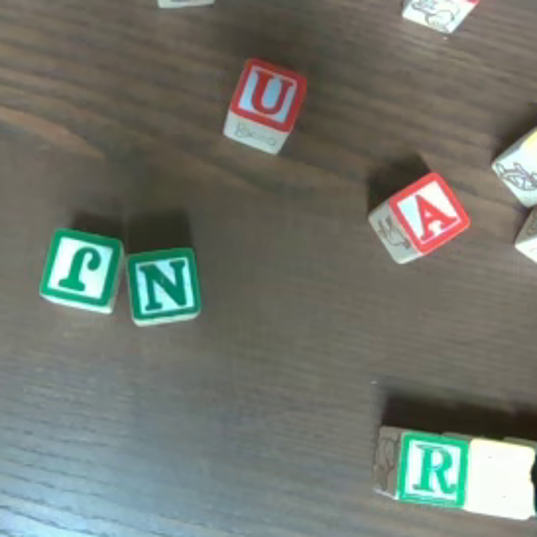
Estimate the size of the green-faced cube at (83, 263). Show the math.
True span ≈ 3.2 cm
Opposite edges: (75, 307), (90, 234)
Span in pixels = √((90 - 75)² + (307 - 234)²) = 75 px
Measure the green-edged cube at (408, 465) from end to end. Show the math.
True span ≈ 4.0 cm
Opposite edges: (374, 460), (467, 476)
Span in pixels = √((467 - 374)² + (476 - 460)²) = 94 px
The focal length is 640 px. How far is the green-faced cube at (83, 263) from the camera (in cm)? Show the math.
Depth = focal length · true span / span in pixels = 640 · 3.2 / 75 = 27.3 cm
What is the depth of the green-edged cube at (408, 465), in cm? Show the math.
Depth = focal length · true span / span in pixels = 640 · 4.0 / 94 = 27.2 cm
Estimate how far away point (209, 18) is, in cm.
33.4
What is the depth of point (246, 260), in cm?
31.0
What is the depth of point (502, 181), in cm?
33.0
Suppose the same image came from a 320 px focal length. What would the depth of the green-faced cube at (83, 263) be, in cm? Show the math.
Depth = focal length · true span / span in pixels = 320 · 3.2 / 75 = 13.7 cm
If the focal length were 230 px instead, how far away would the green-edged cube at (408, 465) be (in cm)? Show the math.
Depth = focal length · true span / span in pixels = 230 · 4.0 / 94 = 9.8 cm
